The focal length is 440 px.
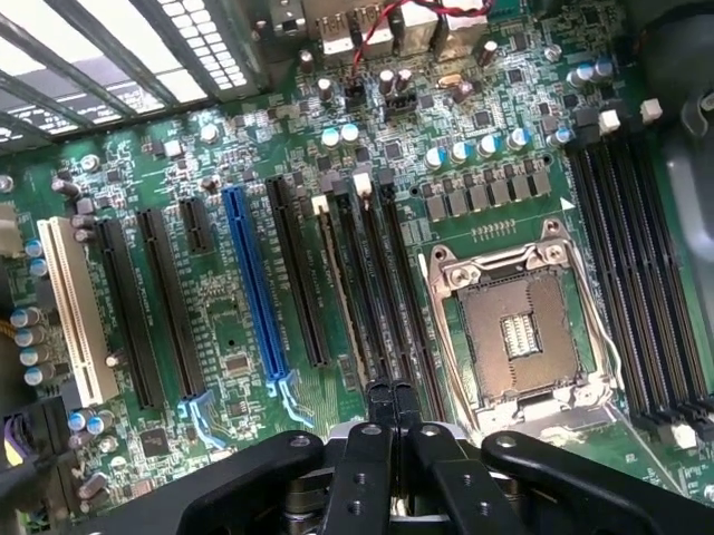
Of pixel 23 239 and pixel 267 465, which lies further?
pixel 23 239

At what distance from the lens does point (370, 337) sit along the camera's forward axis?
8.17 inches

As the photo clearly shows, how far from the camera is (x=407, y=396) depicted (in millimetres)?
144

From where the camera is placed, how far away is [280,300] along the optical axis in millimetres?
210

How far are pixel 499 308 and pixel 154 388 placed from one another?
0.166 meters

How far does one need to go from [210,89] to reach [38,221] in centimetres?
10.4

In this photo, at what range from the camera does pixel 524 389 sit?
20.9cm

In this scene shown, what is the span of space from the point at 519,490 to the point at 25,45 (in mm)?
190

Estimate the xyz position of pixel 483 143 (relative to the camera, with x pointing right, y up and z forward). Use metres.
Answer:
(0.059, 0.060, 0.203)

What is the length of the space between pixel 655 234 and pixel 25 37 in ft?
0.862

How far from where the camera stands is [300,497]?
0.098 meters

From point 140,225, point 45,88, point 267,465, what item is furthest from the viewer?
point 140,225

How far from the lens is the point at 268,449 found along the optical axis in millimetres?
99

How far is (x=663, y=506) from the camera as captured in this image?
77mm

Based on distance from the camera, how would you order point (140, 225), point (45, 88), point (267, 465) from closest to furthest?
1. point (267, 465)
2. point (45, 88)
3. point (140, 225)

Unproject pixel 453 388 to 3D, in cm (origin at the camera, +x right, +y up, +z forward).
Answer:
(4.6, -5.5, 20.9)

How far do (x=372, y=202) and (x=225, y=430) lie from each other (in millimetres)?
129

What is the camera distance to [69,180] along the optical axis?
0.207 m

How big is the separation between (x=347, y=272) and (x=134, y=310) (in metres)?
0.101

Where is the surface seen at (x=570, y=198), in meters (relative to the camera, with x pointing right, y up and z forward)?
(0.104, 0.036, 0.212)

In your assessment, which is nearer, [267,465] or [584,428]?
[267,465]

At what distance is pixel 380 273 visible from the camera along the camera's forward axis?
0.205 m
